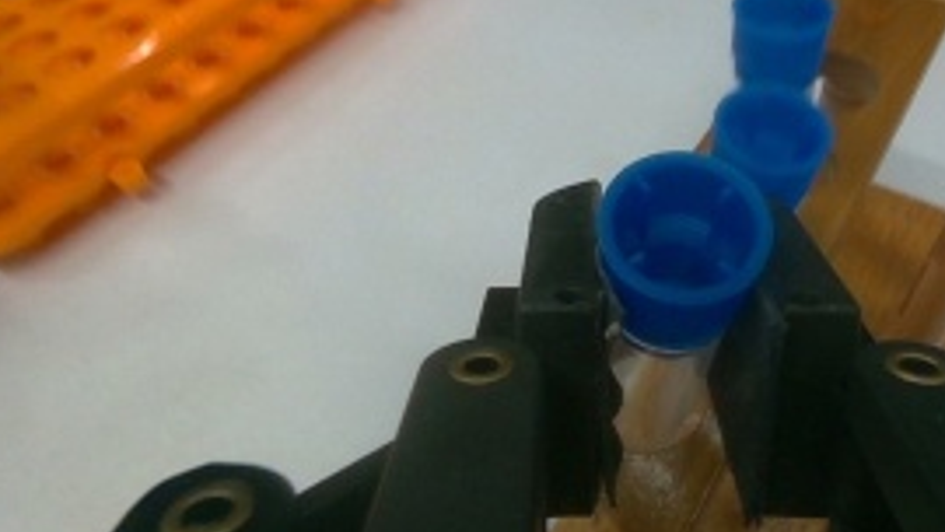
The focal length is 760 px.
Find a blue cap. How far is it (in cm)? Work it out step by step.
Location: (680, 218)
Opposite edges: (686, 155), (686, 351)
Apparent size = 351 - 155 = 196 px
True size ≈ 2.2 cm
Distance from the camera = focal length · true size / apparent size = 760 · 2.2 / 196 = 8.5 cm
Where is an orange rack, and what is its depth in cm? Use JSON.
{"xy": [99, 29], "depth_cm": 27.0}
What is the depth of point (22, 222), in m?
0.248
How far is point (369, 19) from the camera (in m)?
0.349
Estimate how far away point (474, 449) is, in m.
0.060
